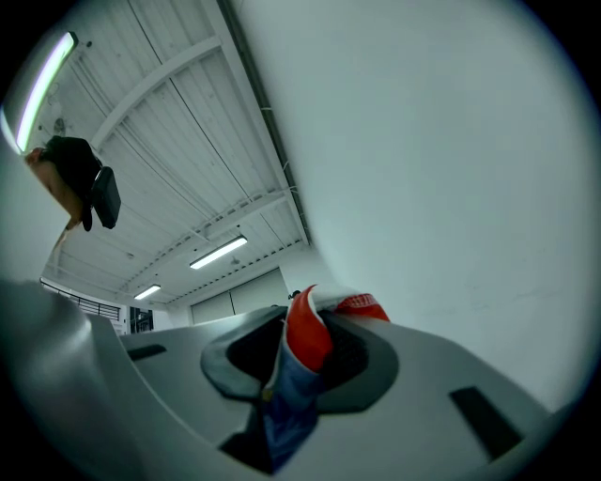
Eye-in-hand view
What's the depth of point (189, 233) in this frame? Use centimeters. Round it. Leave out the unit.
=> 190
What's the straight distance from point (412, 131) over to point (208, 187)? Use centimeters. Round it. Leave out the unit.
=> 197
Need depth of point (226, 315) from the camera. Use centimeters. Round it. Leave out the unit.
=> 315
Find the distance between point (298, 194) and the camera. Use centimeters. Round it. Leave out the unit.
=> 211
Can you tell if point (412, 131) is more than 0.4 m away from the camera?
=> no
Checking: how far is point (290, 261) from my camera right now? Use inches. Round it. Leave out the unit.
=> 133
